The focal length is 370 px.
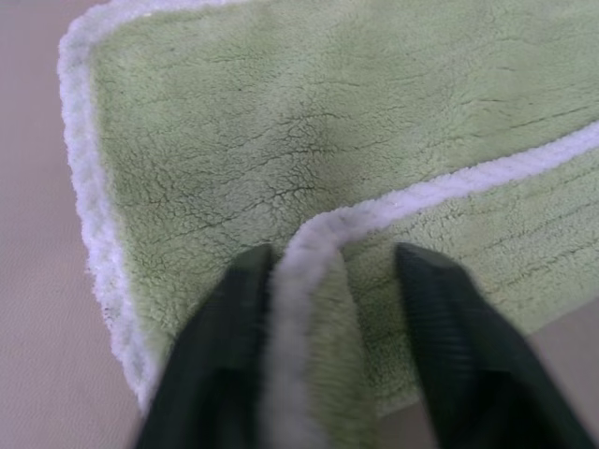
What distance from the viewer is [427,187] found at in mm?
108

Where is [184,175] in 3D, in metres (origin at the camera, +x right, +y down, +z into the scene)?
(-0.032, -0.014, 0.102)

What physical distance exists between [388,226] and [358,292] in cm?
2.2

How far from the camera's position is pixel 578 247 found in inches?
4.25

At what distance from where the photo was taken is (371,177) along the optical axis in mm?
108

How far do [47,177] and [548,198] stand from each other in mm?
150

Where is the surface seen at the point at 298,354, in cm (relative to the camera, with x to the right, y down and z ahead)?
(0.0, 2.6, 7.3)

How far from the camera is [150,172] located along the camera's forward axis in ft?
0.335

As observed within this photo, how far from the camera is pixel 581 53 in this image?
13.9 cm

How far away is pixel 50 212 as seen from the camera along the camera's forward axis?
0.337ft

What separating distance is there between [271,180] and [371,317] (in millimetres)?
46

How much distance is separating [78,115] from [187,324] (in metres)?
0.074

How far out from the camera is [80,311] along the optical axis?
0.311ft

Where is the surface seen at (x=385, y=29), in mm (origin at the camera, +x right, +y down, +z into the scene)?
(31, -71, 132)

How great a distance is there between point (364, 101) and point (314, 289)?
67mm

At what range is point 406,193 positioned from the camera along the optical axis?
0.107m

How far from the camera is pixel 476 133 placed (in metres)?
0.119

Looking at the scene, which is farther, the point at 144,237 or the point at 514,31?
the point at 514,31

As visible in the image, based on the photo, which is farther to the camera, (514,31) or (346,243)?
(514,31)

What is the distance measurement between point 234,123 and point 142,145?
2.7 centimetres
